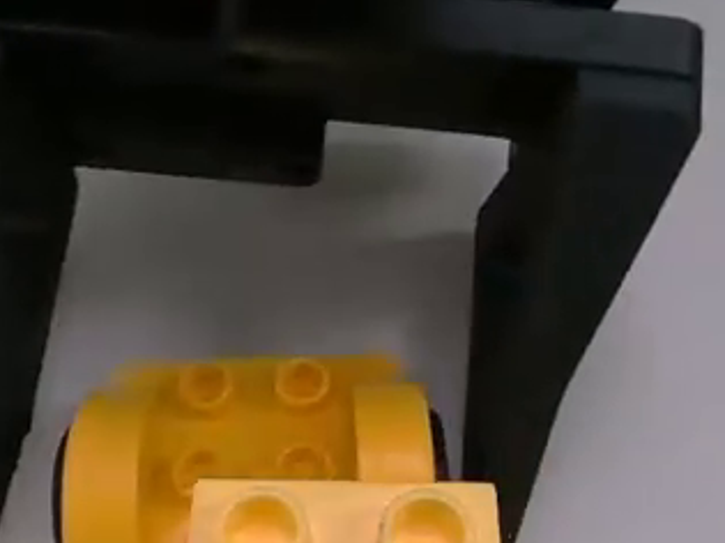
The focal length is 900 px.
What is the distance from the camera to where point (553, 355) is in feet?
0.438

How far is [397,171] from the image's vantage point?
21.3 cm

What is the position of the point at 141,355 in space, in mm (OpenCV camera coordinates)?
(-45, 17, 180)

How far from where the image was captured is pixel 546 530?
6.27 inches

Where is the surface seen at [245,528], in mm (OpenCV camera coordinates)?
(-12, 27, 92)

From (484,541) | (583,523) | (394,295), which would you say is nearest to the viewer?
(484,541)

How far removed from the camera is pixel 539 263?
0.431 feet

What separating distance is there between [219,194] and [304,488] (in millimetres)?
123

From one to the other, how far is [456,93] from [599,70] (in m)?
0.022

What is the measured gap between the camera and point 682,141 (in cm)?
12.8

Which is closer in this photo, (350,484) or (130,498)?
(350,484)

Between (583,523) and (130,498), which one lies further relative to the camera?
(583,523)

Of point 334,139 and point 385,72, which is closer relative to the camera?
point 385,72

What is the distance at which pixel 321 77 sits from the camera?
137 millimetres

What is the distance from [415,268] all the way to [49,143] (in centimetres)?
7.9

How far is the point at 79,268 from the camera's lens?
0.194 m

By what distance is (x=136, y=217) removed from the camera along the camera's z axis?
0.203 metres

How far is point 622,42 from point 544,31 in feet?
0.036

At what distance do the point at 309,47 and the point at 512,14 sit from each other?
0.029 meters

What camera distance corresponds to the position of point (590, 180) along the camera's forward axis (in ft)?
0.420

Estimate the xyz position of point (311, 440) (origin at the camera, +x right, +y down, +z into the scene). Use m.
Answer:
(-0.008, 0.025, 0.133)

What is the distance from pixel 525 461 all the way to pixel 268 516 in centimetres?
5.7

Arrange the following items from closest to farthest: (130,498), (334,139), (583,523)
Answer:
(130,498)
(583,523)
(334,139)
